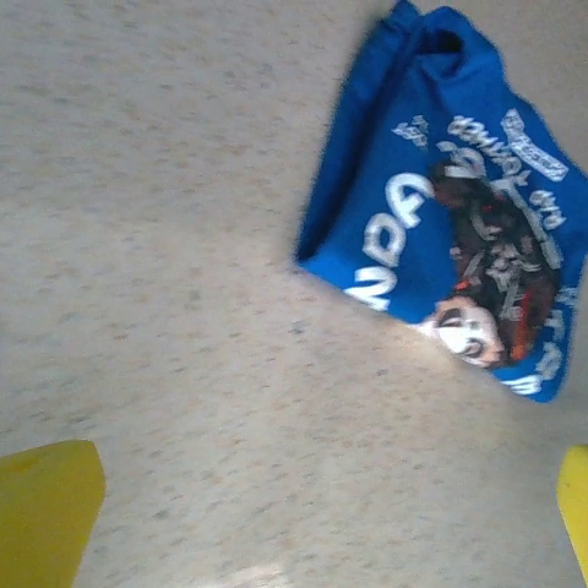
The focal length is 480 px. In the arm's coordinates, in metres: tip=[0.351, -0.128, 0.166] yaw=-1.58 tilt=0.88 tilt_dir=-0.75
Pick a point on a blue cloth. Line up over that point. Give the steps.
Blue cloth: pixel (440, 165)
Where the gripper would land: (113, 404)
Offset right in the image ~ 0.179 m
Offset up in the image ~ 0.143 m
Image right, in the arm's axes = (cos(yaw), sin(yaw)) = (cos(-1.58), sin(-1.58)) = (-0.009, -1.000)
Image up, in the arm's axes = (-sin(yaw), cos(yaw)) = (1.000, -0.009)
Move = offset right * image right + offset up * image up = 0.179 * (-0.009, -1.000) + 0.143 * (1.000, -0.009) = (0.141, -0.180) m
Goal = tip + move = (0.351, -0.128) + (0.141, -0.180) = (0.492, -0.308) m
Length of the move = sqrt(0.141**2 + (-0.180)**2) = 0.229 m
Lined up already (within 0.02 m)? 0.229 >= 0.02, so no
